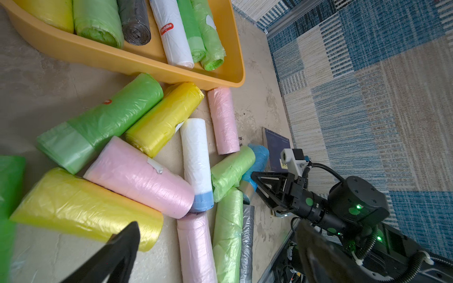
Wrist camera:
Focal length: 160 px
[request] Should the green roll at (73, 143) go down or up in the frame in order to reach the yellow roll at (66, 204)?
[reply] Down
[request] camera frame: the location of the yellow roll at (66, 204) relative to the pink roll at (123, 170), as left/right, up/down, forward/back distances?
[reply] 3.1 cm to the left / 2.3 cm down / 3.4 cm back
